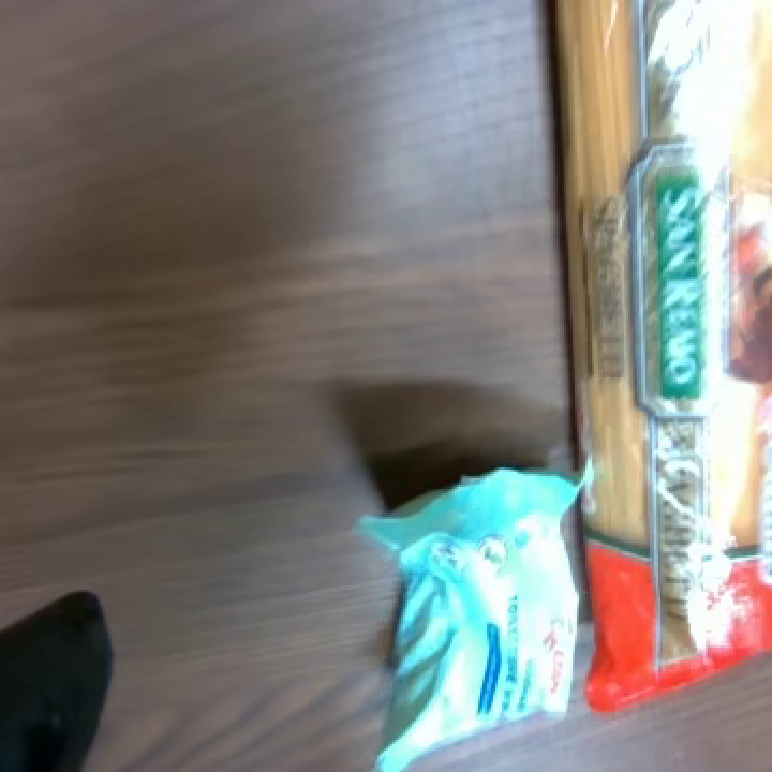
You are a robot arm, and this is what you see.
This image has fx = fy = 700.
left or right of the jaws: the snack packet at x=492, y=601
Format: JSON

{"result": "right"}

tcp to the snack packet at x=492, y=601 along the approach axis, how far
I need it in centimetres. Round it. Format: JSON

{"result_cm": 9}

